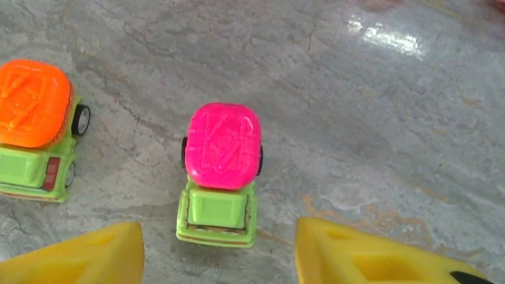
If y increases upward from the bottom of the image, is the y of the magenta-topped truck @ (221, 175) minus the y of the orange-topped truck @ (27, 125) negative or positive?
a. negative b. positive
Answer: a
Sliding the orange-topped truck @ (27, 125) straight sideways out of the frame, which way is the longer trip, left or right?
a. right b. left
Answer: a
When the orange-topped truck @ (27, 125) is pulled away from the magenta-topped truck @ (221, 175), which side of the orange-topped truck @ (27, 125) goes first, left or right?
a. right b. left
Answer: b
If a banner gradually covered the image from the top down, which of the orange-topped truck @ (27, 125) or the magenta-topped truck @ (221, 175) would be hidden first?
a. the magenta-topped truck b. the orange-topped truck
Answer: b
